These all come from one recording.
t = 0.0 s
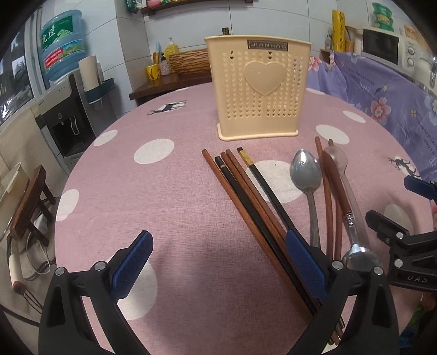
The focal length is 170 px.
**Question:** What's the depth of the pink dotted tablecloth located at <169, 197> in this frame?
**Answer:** 18.4 centimetres

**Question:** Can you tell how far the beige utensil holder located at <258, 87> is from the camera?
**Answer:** 19.0 centimetres

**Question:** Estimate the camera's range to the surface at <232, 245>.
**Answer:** 13.8 centimetres

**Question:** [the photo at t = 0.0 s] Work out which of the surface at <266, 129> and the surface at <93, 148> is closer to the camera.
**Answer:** the surface at <266, 129>

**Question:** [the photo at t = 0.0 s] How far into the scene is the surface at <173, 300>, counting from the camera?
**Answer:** 10.7 centimetres

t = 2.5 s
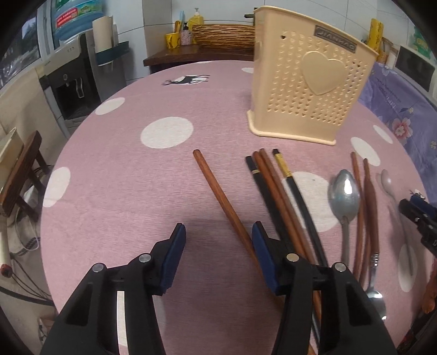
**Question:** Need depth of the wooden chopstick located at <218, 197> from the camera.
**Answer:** 14.4 centimetres

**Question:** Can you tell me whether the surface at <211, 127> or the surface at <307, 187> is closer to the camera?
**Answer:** the surface at <307, 187>

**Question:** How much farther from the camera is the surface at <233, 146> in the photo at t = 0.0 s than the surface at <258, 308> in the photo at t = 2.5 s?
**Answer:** 14.7 centimetres

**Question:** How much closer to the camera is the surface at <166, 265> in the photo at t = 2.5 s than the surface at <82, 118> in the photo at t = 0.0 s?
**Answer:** 47.4 centimetres

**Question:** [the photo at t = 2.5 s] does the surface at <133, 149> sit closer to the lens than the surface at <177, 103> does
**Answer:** yes

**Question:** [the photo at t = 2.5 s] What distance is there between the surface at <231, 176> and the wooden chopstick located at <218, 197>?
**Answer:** 2.8 centimetres

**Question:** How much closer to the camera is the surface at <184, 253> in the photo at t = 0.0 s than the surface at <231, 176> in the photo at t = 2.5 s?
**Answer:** 2.5 centimetres

